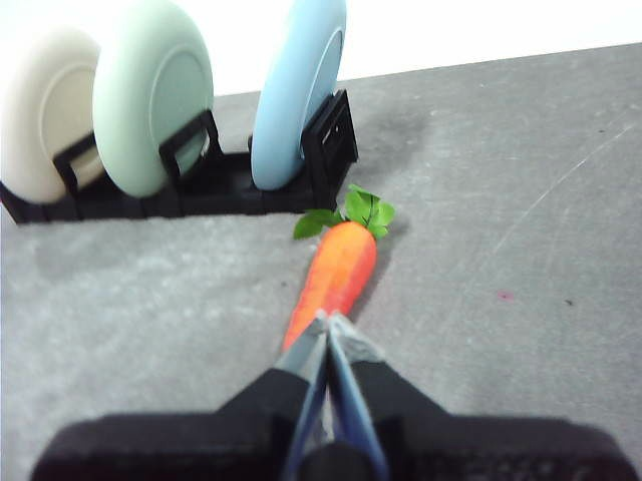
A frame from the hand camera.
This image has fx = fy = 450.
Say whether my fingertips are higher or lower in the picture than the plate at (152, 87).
In the picture, the fingertips appear lower than the plate at (152, 87).
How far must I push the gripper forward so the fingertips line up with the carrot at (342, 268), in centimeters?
The carrot at (342, 268) is 15.9cm ahead.
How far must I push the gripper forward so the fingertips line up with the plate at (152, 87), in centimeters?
The plate at (152, 87) is 30.7cm ahead.
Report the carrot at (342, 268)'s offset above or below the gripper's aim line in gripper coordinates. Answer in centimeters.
Shift 5.5cm down.
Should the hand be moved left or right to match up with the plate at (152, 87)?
Left, as far as I can tell.
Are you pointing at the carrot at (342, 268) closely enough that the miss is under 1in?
no
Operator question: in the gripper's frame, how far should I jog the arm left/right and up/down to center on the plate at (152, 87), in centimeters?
You'd move 15.4cm left and 5.2cm up.
